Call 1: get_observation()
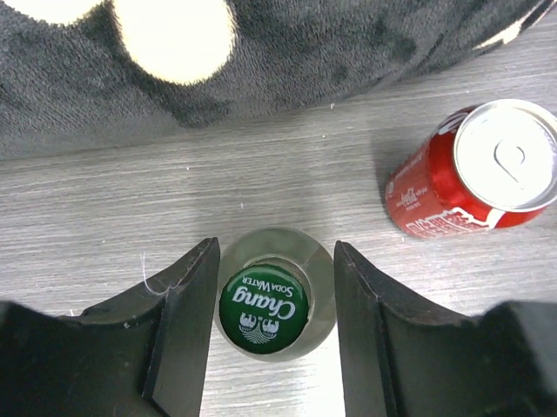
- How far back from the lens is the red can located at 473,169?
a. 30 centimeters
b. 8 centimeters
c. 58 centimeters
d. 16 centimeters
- d
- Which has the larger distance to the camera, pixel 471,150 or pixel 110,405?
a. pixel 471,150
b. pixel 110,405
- a
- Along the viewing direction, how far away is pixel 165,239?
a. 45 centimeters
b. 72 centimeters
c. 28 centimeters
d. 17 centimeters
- c
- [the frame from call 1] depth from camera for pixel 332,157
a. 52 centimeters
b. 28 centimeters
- b
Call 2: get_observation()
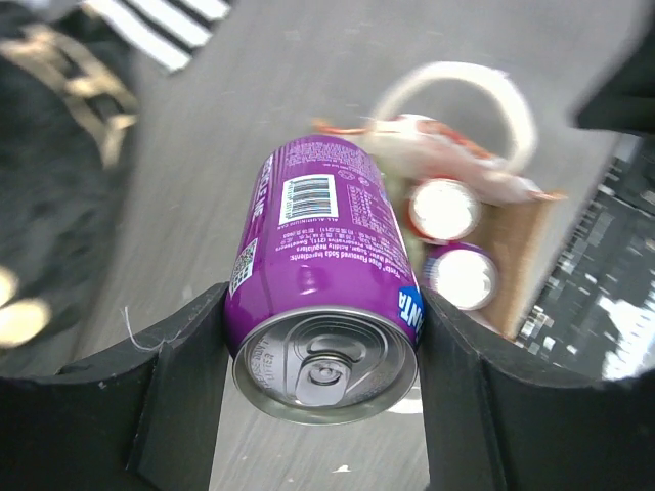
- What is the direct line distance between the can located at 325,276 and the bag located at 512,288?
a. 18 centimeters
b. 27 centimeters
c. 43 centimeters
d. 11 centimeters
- b
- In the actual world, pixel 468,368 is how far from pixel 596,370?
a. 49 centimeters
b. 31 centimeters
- a
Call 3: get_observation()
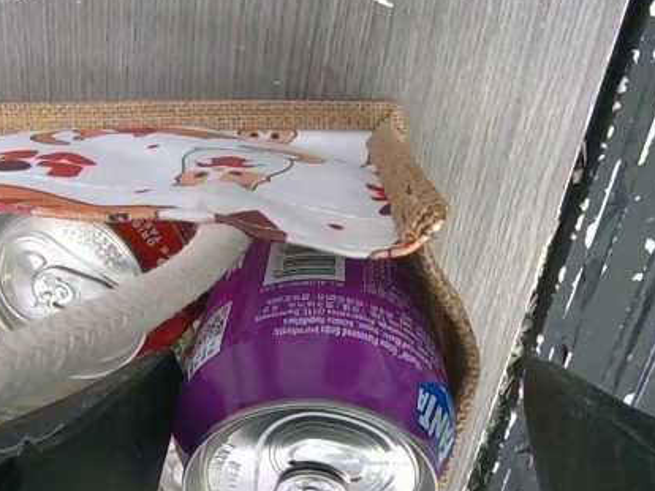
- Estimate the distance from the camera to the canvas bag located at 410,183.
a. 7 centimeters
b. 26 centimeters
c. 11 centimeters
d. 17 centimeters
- d
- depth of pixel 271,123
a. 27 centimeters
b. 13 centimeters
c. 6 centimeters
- a
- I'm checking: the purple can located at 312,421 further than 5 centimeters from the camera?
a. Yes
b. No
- a
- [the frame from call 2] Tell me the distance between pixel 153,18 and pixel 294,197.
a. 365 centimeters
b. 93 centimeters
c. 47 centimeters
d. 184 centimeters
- c
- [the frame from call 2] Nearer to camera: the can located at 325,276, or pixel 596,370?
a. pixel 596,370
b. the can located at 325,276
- b
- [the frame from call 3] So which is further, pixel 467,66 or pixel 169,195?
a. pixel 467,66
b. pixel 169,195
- a
